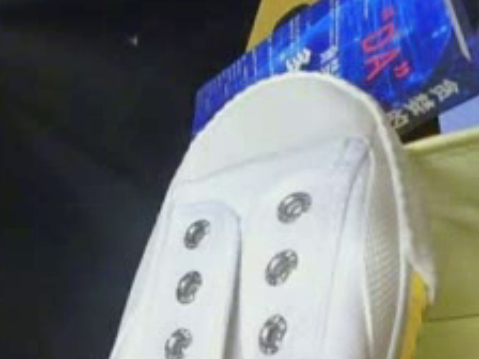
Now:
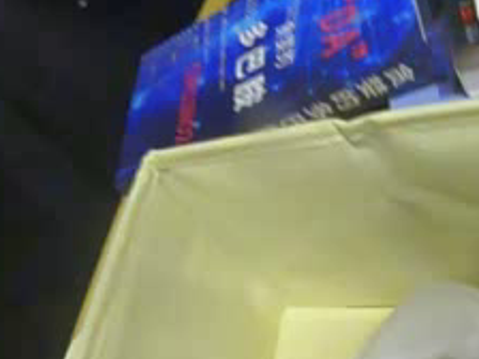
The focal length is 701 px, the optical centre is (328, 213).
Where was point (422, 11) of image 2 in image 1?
[459, 22]
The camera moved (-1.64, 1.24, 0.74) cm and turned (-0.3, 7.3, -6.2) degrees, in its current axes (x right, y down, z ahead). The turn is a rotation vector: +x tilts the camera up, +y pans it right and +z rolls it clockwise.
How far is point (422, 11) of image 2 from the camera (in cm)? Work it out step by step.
In image 1: (459, 22)
Lens distortion: too large to triangulate
Depth by eye: about 44.0 cm
